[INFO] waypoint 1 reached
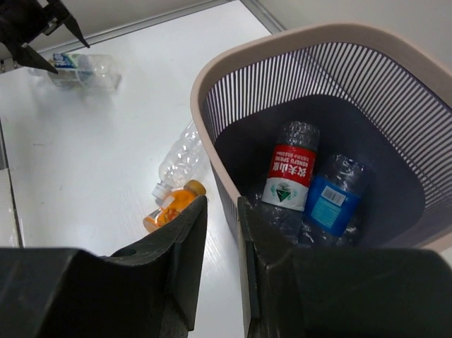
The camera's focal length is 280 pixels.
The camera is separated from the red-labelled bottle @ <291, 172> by 39.3 centimetres.
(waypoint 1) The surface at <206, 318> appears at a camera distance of 43.1 centimetres.
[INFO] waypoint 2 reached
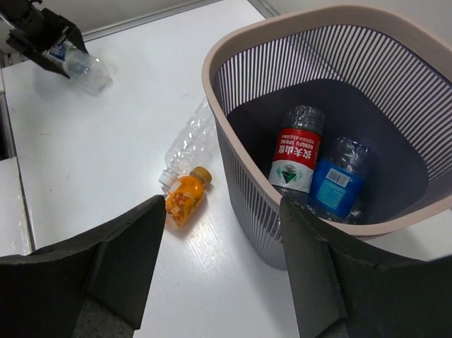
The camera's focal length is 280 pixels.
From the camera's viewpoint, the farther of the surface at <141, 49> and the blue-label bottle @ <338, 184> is the surface at <141, 49>.
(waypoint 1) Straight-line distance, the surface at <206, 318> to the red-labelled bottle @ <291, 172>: 26.4 centimetres.
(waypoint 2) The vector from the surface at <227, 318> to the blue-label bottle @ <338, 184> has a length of 26.5 centimetres.
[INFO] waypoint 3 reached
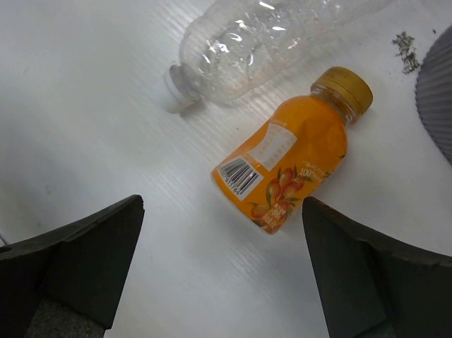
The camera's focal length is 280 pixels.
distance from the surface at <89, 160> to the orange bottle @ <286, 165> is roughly 19.3 centimetres
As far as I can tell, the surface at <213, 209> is 24.7 centimetres from the camera.
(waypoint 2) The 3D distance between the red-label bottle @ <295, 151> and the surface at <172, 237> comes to 25.9 centimetres.
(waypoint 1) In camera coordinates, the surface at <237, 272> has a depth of 46.4 centimetres.
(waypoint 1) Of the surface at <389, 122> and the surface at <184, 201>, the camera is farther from the surface at <184, 201>.
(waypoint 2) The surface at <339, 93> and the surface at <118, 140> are 44.1 centimetres apart.
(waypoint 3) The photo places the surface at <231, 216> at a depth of 24.4 centimetres.
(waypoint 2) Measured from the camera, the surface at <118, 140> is 58.5 centimetres away.
